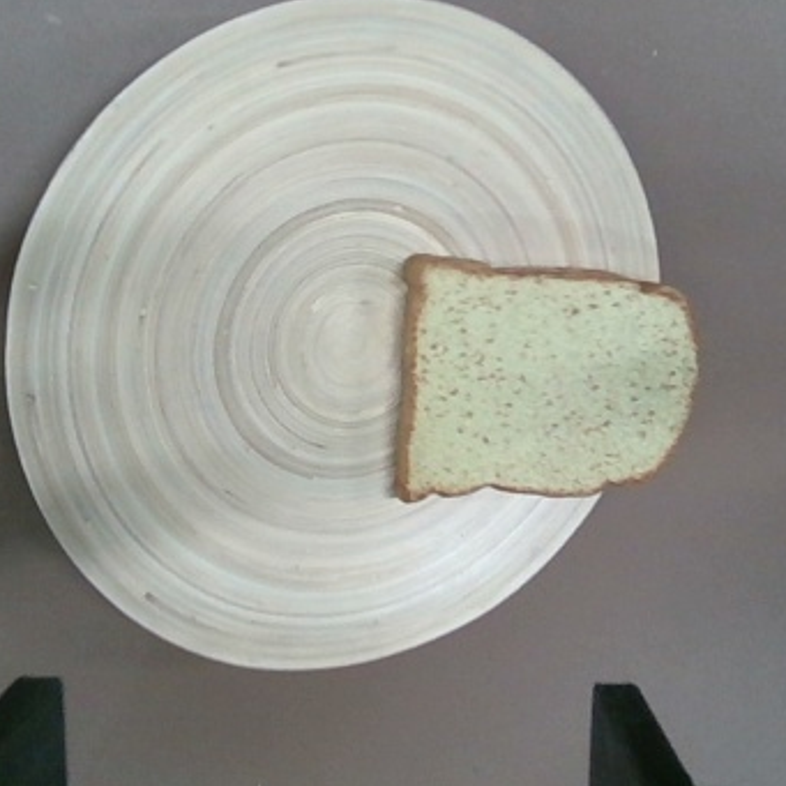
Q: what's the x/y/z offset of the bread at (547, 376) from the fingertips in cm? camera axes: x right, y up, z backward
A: (8.5, 5.6, -25.4)
